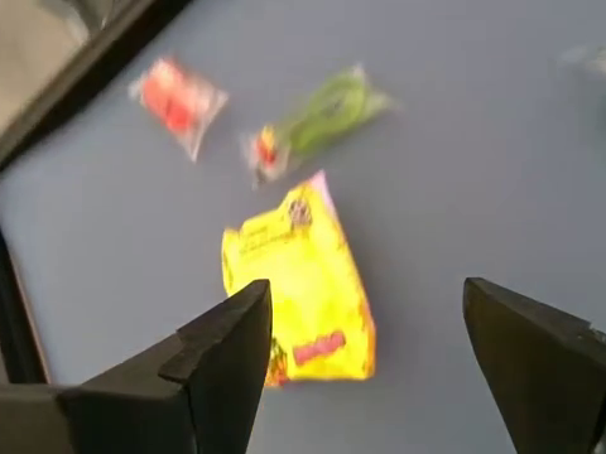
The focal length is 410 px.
the yellow packet at (298,299) camera depth - 15.5 cm
pixel (448,199) ↔ pixel (571,392) distance - 10.6 cm
pixel (326,363) depth from viewpoint - 14.7 cm
pixel (448,199) camera range - 16.1 cm
camera range to pixel (81,332) - 22.4 cm
lens-to-pixel (341,336) distance - 14.7 cm
farther from viewpoint pixel (188,141) vs pixel (571,392) - pixel (188,141)
true distance pixel (120,255) to the yellow packet at (298,299) - 12.0 cm
